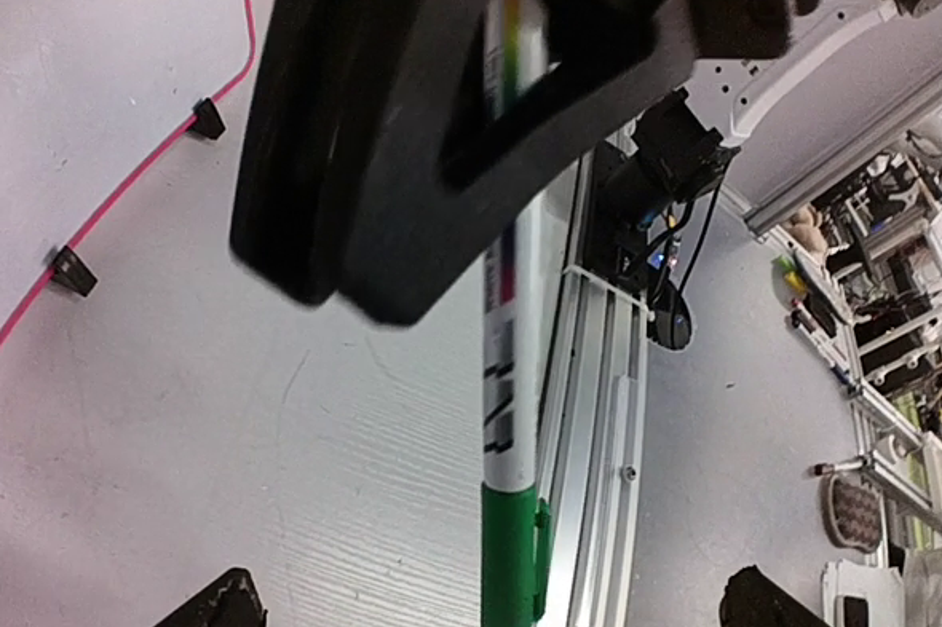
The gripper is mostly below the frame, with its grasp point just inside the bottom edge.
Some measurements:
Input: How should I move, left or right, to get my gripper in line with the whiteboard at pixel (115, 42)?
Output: Left
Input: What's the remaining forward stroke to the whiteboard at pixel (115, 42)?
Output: About 0.214 m
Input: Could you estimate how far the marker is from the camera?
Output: About 0.102 m
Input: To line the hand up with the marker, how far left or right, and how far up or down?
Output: 0.003 m to the right / 0.010 m up
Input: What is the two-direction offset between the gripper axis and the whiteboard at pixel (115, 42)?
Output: 0.220 m to the left / 0.136 m up
